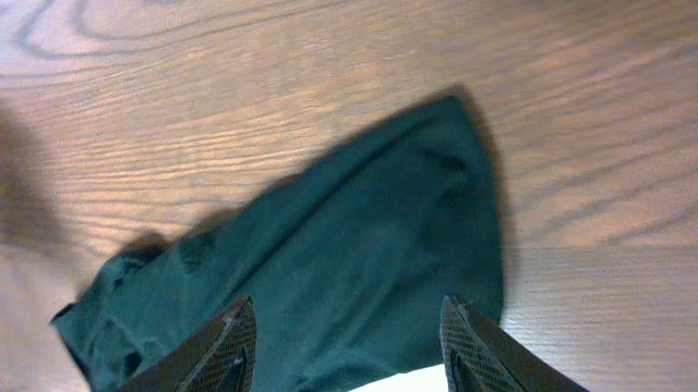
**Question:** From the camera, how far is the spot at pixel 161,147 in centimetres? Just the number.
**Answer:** 34

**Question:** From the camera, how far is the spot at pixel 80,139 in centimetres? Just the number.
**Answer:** 37

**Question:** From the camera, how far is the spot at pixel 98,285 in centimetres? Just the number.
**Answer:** 37

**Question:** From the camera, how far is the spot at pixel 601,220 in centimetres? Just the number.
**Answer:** 22

